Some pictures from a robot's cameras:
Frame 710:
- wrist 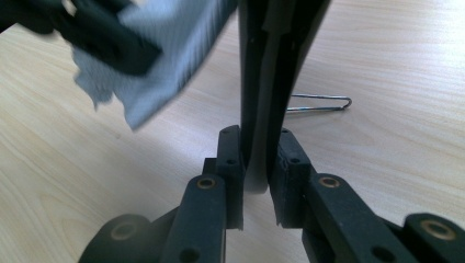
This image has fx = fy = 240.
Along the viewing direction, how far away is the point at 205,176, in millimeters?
74 millimeters

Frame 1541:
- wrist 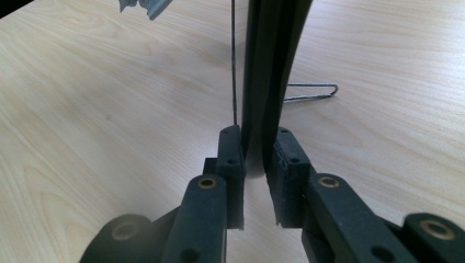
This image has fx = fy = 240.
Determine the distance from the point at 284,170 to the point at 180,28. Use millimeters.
275 millimeters

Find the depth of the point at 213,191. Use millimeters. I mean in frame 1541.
68 millimeters

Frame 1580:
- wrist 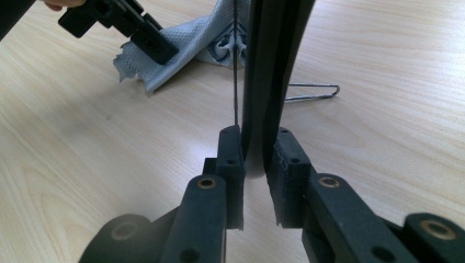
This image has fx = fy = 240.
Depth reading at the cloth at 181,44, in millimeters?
230 millimeters

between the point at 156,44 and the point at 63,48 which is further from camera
the point at 63,48

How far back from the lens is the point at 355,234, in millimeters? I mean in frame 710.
51 millimeters

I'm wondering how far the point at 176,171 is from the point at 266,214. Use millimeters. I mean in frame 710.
80 millimeters

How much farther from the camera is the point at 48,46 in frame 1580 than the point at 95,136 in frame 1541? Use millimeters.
109 millimeters

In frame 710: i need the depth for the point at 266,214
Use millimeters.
164 millimeters

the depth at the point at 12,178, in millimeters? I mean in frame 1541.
209 millimeters

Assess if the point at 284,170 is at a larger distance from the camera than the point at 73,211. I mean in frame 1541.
no

